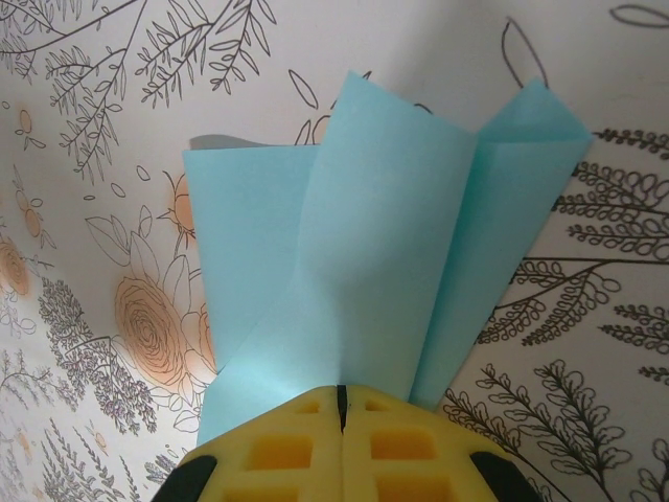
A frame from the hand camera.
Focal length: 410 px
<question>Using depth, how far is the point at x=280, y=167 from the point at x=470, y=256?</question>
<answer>About 0.043 m.</answer>
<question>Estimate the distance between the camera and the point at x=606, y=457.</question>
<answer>About 0.066 m.</answer>
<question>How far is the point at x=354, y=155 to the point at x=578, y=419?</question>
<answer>About 0.059 m.</answer>
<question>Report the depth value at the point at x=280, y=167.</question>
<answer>About 0.087 m.</answer>
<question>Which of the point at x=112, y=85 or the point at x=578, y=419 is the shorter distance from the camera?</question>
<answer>The point at x=578, y=419.</answer>
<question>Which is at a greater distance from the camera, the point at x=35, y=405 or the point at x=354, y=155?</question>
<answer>The point at x=35, y=405.</answer>
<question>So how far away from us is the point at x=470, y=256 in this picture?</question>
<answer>About 0.069 m.</answer>
